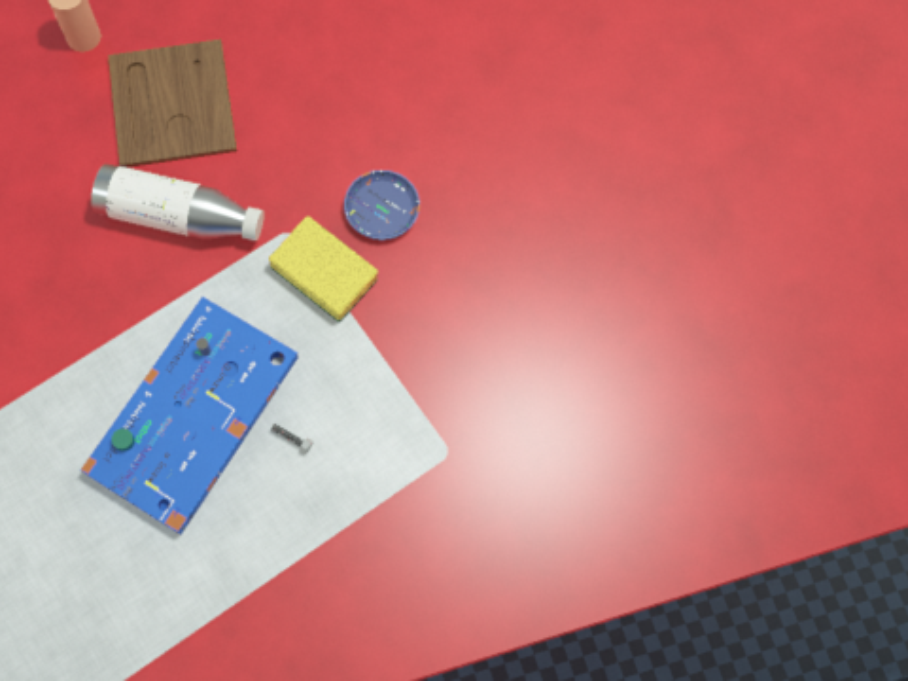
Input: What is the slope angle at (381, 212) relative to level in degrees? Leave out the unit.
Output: 0
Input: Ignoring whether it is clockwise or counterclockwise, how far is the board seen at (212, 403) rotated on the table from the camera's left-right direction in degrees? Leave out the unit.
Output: 60
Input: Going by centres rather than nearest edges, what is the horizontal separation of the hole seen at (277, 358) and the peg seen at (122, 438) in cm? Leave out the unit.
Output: 16.0
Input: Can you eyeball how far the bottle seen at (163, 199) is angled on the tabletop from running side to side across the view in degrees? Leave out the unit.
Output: 13
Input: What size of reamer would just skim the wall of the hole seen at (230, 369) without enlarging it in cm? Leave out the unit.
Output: 1.5
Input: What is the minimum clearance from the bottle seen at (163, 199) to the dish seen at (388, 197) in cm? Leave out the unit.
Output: 8.0
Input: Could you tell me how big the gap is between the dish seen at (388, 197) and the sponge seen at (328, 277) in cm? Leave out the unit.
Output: 2.3
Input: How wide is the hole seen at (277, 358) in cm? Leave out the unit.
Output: 1.4
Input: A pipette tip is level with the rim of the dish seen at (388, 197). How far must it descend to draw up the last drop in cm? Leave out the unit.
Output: 1.0
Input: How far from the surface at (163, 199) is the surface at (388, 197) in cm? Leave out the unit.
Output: 22.3
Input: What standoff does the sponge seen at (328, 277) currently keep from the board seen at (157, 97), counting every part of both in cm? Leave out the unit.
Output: 11.2
